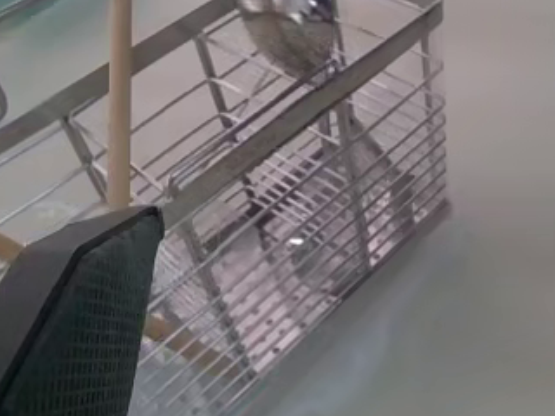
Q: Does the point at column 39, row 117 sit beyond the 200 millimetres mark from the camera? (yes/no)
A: yes
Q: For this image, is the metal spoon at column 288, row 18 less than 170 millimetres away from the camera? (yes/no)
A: no
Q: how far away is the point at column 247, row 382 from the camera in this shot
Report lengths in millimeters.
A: 314 millimetres
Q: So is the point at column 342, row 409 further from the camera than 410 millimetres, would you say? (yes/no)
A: no
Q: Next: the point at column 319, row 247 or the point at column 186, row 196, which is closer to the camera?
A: the point at column 186, row 196
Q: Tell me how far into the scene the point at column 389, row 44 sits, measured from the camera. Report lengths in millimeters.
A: 259 millimetres
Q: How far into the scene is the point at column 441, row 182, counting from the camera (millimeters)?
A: 359 millimetres
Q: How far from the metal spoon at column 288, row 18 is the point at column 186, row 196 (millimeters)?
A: 70 millimetres
